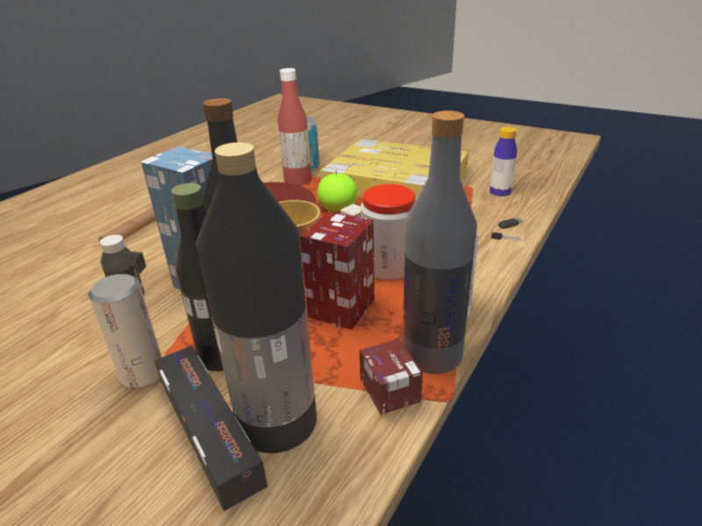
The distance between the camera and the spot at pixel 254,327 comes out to 0.450 m.
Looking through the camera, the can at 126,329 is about 0.574 m away.
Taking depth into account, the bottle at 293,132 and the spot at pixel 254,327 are 0.681 m apart.
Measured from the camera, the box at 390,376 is 0.561 m away.
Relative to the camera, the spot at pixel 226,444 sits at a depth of 0.503 m.
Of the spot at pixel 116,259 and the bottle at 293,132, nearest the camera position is the spot at pixel 116,259.
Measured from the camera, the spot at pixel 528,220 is 0.948 m away.
